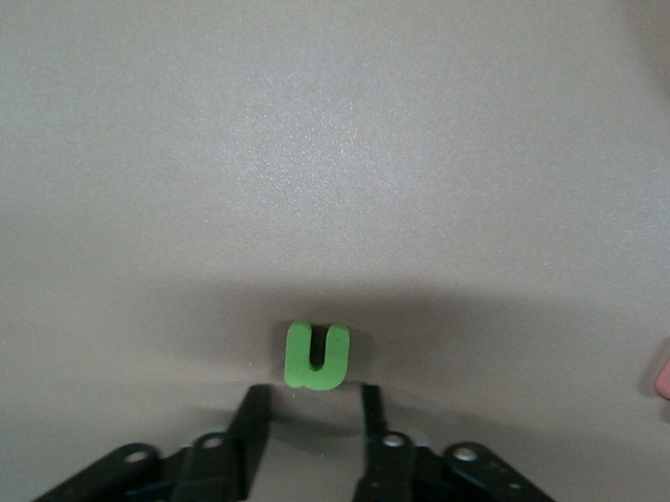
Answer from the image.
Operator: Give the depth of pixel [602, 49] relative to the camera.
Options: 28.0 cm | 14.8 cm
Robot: 14.8 cm
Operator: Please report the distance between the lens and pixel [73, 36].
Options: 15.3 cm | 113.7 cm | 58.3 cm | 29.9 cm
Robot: 15.3 cm
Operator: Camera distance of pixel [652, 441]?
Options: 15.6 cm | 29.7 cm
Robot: 15.6 cm
